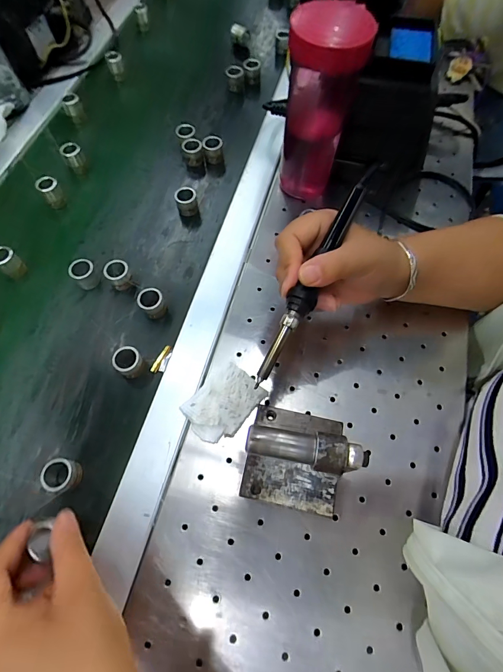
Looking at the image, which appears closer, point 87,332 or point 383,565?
point 383,565

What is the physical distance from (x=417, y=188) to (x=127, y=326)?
1.286ft

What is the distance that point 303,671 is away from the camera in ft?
0.844

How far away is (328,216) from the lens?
0.925 feet

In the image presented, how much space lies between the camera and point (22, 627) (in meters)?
0.190

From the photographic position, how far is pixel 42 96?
570 mm

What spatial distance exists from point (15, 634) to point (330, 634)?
21.1 centimetres

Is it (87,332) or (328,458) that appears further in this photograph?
(87,332)

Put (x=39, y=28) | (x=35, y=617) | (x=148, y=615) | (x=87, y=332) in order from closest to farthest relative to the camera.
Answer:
1. (x=35, y=617)
2. (x=148, y=615)
3. (x=87, y=332)
4. (x=39, y=28)

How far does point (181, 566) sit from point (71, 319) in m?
0.260

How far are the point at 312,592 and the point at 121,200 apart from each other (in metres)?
0.471

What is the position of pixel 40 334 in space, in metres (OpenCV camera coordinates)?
(-0.220, -0.002, 0.369)

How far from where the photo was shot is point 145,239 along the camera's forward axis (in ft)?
1.377

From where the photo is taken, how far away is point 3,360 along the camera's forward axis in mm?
359

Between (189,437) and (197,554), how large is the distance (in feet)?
0.302

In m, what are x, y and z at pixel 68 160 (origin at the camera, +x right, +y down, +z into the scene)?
(-0.234, -0.224, 0.454)

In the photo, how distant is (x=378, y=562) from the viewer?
284 mm

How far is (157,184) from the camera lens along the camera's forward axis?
45.9 cm

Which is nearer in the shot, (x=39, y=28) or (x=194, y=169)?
(x=194, y=169)

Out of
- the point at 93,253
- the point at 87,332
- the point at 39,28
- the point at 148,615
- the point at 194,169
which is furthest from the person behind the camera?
the point at 39,28

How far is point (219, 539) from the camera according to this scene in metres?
0.290

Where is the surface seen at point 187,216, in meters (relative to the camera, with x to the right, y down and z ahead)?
(-0.079, -0.148, 0.438)

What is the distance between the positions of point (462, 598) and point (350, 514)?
0.112m
